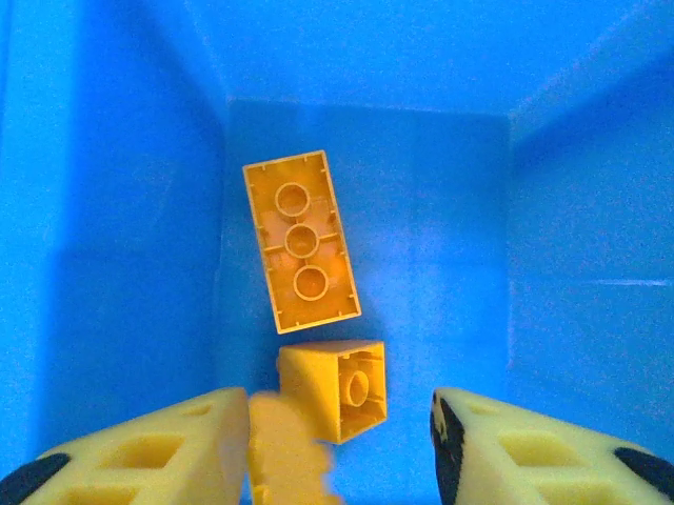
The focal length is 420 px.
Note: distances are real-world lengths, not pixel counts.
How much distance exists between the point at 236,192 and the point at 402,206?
0.236 feet

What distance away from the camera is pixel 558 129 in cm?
15.1

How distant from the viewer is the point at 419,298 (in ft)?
0.58

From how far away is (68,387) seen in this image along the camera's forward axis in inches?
2.83

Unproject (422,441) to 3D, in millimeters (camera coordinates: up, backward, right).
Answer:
(-80, -175, 38)

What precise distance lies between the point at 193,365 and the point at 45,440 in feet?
0.25

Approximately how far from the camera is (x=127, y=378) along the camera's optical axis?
9.4 centimetres

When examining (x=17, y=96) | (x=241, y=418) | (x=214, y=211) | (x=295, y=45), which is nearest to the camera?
(x=17, y=96)

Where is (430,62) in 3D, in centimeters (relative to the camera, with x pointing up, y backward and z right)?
(6.7, -14.4, 3.4)

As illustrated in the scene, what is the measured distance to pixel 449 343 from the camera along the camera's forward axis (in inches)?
7.00

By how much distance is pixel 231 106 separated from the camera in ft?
0.58

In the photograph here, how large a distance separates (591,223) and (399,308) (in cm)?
7.8

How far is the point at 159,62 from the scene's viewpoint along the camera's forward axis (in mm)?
103

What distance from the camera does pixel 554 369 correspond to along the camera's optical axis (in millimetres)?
147

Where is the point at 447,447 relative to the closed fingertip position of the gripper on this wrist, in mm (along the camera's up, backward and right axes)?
(-3, 11, 21)

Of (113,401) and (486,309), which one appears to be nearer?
(113,401)

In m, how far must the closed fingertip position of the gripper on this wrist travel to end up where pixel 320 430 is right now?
0.06

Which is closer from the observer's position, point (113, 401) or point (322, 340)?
point (113, 401)

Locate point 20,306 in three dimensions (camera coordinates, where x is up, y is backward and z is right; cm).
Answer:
(-0.8, -6.5, -5.0)

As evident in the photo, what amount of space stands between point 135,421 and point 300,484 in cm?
7.4

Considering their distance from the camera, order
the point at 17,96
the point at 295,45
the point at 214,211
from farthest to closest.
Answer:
the point at 214,211 > the point at 295,45 > the point at 17,96

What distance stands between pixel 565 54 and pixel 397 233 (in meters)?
0.09

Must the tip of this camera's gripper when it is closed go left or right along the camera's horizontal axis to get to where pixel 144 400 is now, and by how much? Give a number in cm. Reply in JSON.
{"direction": "left", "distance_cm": 4.8}

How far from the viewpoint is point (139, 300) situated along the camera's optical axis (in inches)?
3.87

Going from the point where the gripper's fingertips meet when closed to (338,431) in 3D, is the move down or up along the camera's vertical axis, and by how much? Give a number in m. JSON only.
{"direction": "down", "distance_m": 0.026}

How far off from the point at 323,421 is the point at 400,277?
0.07 m
